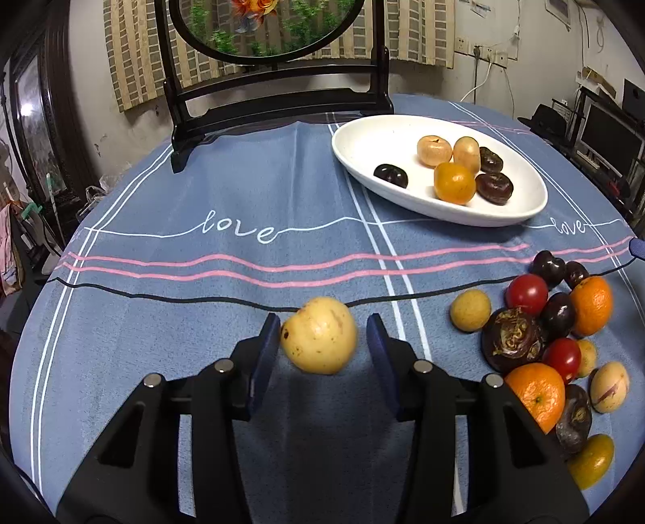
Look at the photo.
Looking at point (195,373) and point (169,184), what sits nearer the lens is point (195,373).
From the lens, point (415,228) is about 191 mm away.
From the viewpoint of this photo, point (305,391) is 112 mm away.
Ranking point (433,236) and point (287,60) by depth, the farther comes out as point (287,60).
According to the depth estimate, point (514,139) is 321 mm from the camera.
